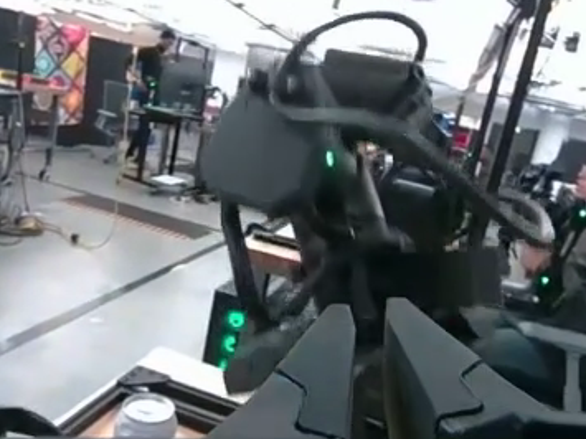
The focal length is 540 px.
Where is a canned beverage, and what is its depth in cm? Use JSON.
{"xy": [147, 421], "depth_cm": 55.3}
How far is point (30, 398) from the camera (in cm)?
213.0
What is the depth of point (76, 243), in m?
3.998
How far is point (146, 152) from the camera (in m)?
5.876
